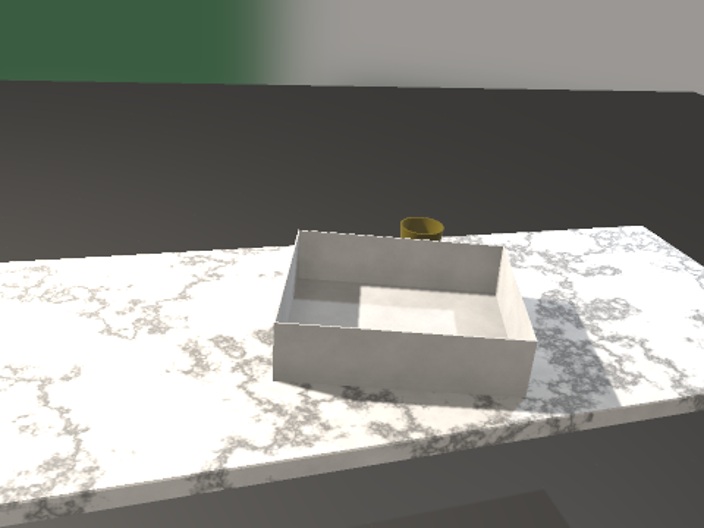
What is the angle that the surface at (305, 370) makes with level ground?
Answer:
90 deg
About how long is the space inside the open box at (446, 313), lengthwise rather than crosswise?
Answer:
33 cm
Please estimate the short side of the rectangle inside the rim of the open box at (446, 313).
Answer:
28 cm
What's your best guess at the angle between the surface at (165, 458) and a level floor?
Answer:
0 deg
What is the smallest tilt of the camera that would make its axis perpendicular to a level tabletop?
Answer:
64 deg
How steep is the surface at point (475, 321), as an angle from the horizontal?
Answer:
0 deg
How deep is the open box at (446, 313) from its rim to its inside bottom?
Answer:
9 cm
